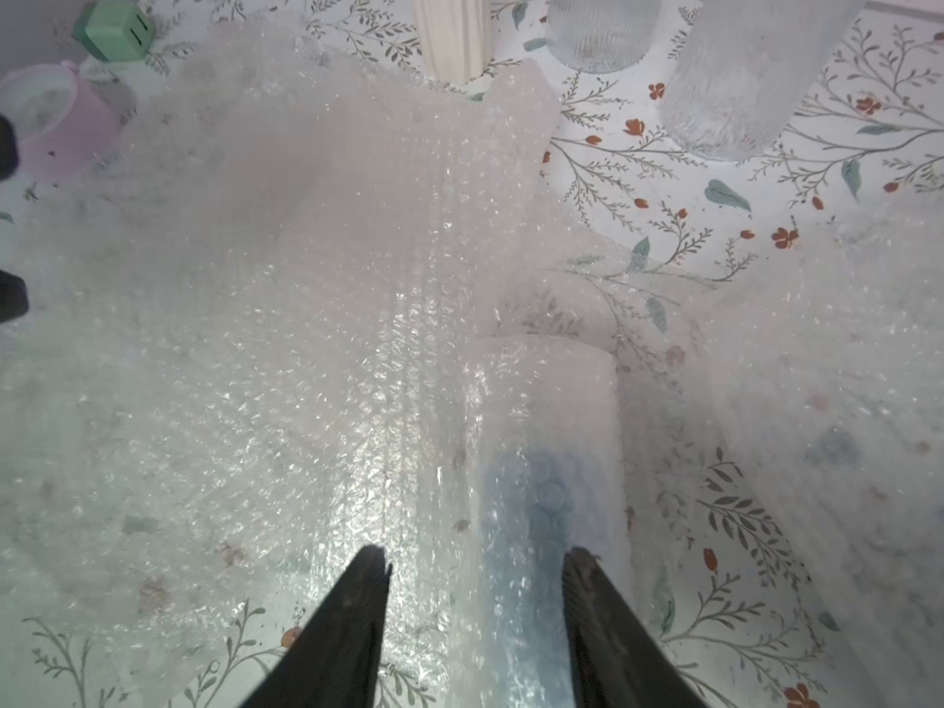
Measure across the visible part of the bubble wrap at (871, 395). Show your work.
Actual size: about 24.5 cm
Opposite edges: (871, 218), (871, 674)
Size in pixels = 674 - 218 = 456 px
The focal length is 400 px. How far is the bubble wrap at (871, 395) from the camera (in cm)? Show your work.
Depth = focal length * actual size / size in pixels = 400 * 24.5 / 456 = 21.5 cm
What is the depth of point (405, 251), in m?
0.28
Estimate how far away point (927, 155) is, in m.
0.27
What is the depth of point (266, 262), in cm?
28.2
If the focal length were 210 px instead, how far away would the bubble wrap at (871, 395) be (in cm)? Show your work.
Depth = focal length * actual size / size in pixels = 210 * 24.5 / 456 = 11.3 cm
